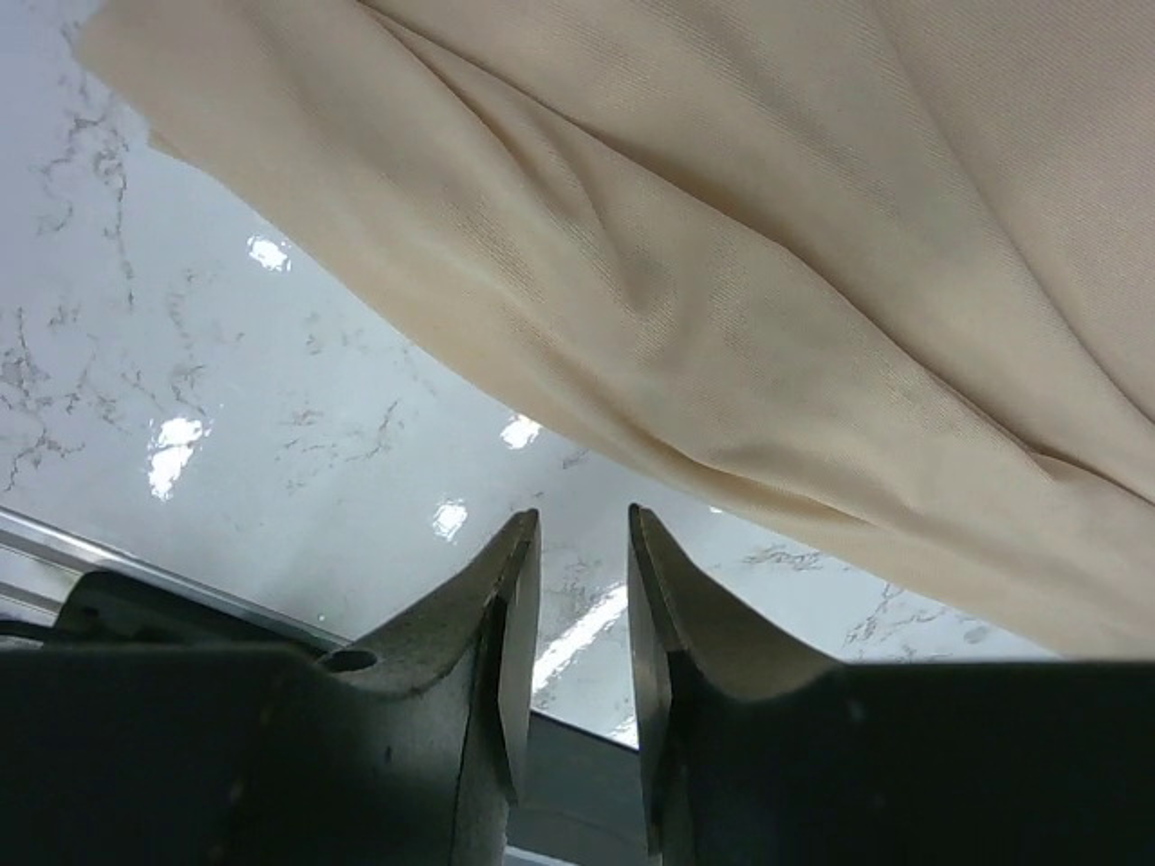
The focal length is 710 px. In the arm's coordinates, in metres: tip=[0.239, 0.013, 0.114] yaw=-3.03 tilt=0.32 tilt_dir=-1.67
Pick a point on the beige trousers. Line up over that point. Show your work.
Beige trousers: at (807, 257)
Going straight down, the gripper lands at: (561, 331)
Offset right in the picture ≈ 0.081 m
Offset up in the picture ≈ 0.022 m
Picture right, in the arm's axes = (cos(yaw), sin(yaw)) = (cos(-3.03), sin(-3.03)) = (-0.994, -0.111)
Picture up, in the arm's axes = (-sin(yaw), cos(yaw)) = (0.111, -0.994)
Move = offset right × picture right + offset up × picture up = 0.081 × (-0.994, -0.111) + 0.022 × (0.111, -0.994) = (-0.078, -0.031) m
Goal = tip + move = (0.239, 0.013) + (-0.078, -0.031) = (0.161, -0.018) m
Length of the move = √((-0.078)² + (-0.031)²) = 0.084 m
Lined up before moving (within 0.02 m)? 0.084 ≥ 0.02, so no
